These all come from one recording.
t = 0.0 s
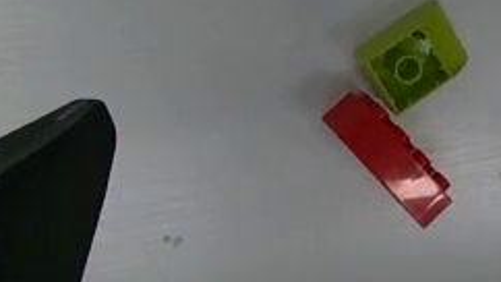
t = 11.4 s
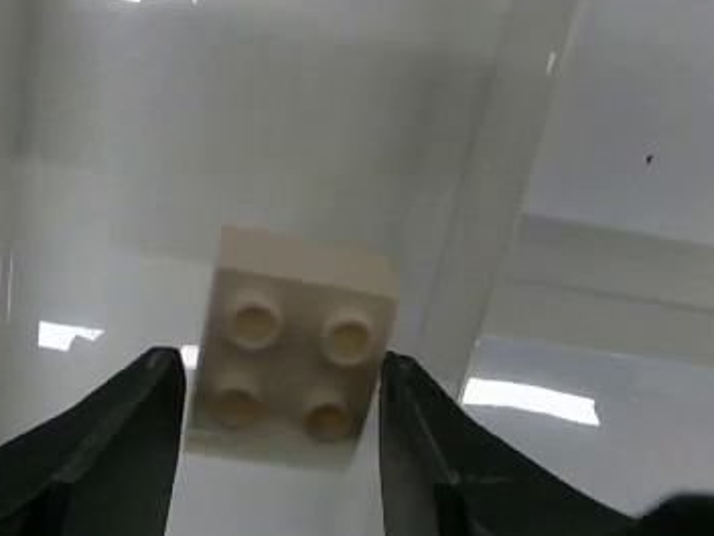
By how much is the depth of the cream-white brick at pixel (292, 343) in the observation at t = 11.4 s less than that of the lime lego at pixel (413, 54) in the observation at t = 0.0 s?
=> 9 inches
